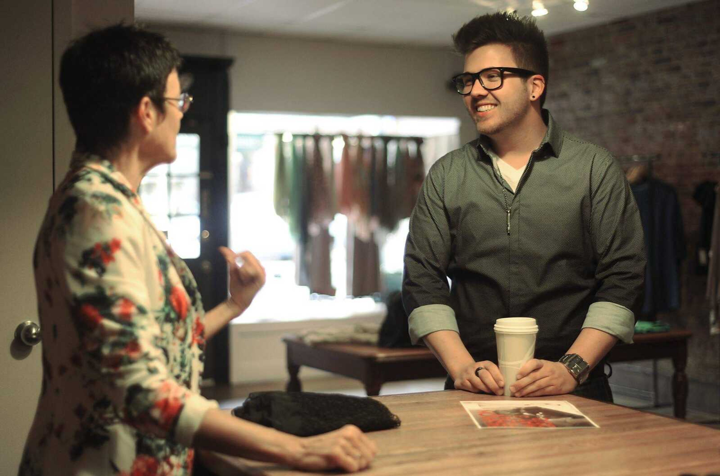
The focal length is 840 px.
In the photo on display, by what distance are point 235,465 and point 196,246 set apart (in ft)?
21.2

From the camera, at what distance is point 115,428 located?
1367 mm

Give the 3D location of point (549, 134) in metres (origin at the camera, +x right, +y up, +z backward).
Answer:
(0.53, 0.29, -2.34)

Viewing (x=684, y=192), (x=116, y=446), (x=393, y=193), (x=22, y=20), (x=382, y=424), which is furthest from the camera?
(x=393, y=193)

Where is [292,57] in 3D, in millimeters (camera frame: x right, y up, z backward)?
(-655, 1751, -8148)

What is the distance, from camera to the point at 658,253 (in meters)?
6.90

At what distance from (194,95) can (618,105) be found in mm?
3896

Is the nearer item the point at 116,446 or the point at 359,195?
the point at 116,446

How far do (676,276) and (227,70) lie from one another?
4371 mm

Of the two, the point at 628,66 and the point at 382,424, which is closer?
the point at 382,424

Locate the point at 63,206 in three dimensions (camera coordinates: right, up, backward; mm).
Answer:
(-480, 51, -1355)

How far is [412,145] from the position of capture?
8664 mm

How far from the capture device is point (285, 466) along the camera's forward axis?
1402 millimetres

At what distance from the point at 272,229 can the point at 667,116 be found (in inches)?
150

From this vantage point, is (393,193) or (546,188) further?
(393,193)

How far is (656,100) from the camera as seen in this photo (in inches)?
289

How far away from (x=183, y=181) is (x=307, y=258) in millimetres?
1384

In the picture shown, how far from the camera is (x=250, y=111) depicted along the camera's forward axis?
795cm

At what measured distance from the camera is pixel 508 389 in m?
2.01

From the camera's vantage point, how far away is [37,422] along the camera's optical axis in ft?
4.76

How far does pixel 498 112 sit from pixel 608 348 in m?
0.69

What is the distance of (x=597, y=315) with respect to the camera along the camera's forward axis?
7.11 ft

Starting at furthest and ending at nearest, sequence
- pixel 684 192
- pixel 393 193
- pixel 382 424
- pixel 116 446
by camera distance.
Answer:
pixel 393 193 > pixel 684 192 > pixel 382 424 > pixel 116 446
